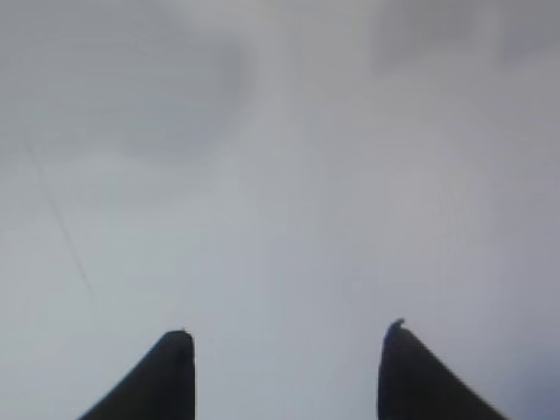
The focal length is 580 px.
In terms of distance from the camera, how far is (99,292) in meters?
0.250

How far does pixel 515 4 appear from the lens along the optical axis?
0.751 feet

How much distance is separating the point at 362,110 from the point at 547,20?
0.079 m

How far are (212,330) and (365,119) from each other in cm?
11.2

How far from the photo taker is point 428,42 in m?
0.230

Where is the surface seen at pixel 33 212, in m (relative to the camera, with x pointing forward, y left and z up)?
(0.239, 0.100, -0.001)

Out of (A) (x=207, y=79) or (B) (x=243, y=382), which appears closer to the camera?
(A) (x=207, y=79)

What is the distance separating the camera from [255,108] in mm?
233

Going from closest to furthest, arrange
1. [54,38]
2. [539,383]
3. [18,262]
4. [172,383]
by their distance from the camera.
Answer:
1. [172,383]
2. [54,38]
3. [18,262]
4. [539,383]

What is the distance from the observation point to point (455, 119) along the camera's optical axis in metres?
0.239

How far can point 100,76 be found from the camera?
227mm

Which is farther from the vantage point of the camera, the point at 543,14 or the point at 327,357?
the point at 327,357

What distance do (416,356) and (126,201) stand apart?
16.4cm

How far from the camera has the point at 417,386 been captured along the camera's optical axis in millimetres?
94

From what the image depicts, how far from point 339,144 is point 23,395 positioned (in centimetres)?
17.7

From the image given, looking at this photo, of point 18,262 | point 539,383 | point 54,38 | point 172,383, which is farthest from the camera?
point 539,383

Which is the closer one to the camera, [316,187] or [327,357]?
[316,187]

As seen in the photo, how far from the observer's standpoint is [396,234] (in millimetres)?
250

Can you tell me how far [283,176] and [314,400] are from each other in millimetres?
106

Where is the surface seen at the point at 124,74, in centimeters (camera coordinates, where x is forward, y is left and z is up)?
(22.7, 6.0, 5.2)

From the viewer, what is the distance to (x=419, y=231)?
9.85 inches

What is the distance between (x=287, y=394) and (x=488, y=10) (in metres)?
0.183

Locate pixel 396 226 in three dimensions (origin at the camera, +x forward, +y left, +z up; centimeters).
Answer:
(24.9, -5.0, -0.7)
